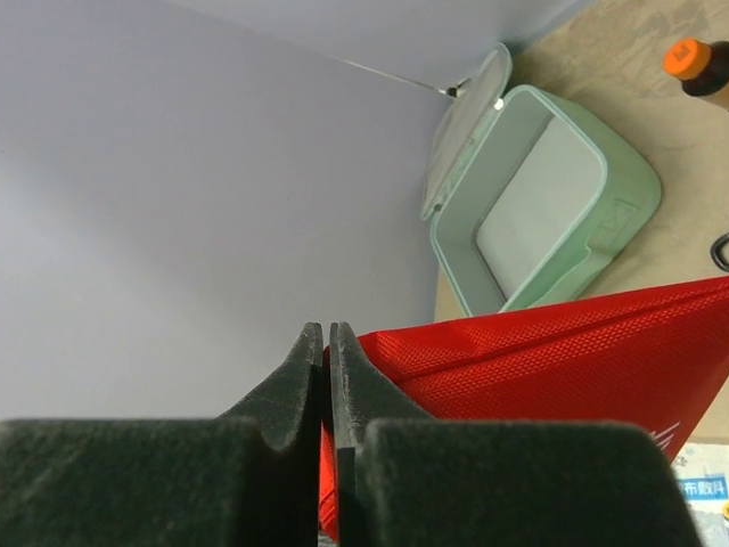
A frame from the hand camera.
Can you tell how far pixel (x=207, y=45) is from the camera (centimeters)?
78.6 centimeters, roughly.
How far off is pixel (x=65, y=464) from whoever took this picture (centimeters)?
3.1 centimeters from the camera.
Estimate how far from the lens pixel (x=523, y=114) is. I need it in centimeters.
About 65.5 centimeters.
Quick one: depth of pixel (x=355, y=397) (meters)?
0.088 meters, roughly.
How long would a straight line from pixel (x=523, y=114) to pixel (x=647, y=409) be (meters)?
Somewhere around 0.573 meters.
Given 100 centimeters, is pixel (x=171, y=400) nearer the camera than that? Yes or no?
yes
